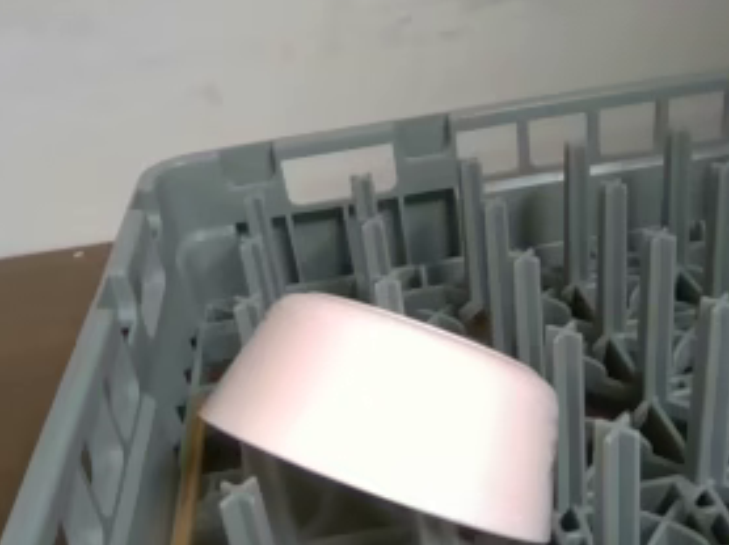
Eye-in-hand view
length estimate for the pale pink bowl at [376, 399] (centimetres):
10
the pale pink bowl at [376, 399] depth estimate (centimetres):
24
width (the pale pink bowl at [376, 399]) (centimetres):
5
